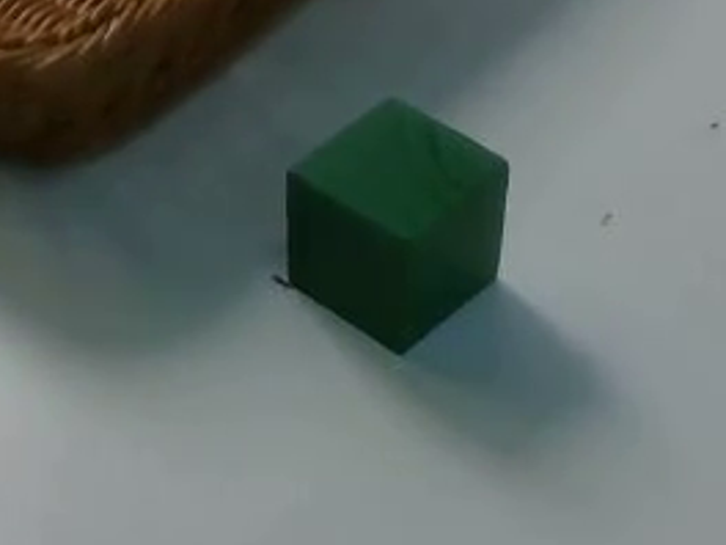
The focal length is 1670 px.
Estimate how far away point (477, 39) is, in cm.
63.7
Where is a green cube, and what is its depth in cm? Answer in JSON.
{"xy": [397, 205], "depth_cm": 50.2}
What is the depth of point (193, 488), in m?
0.50
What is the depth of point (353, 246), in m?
0.51
